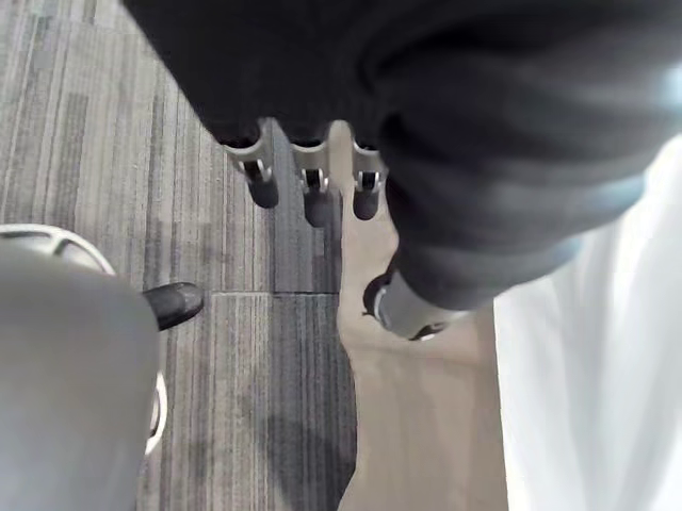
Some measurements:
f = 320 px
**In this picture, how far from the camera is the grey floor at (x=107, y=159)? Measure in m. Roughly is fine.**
0.52 m.

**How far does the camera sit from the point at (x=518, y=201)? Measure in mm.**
52 mm.

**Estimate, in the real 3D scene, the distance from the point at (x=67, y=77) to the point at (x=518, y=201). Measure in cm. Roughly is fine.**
73 cm.

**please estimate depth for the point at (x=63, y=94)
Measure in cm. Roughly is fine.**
51 cm.

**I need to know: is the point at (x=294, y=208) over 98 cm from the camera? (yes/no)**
No.

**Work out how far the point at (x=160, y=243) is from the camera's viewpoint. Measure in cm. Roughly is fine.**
53 cm.

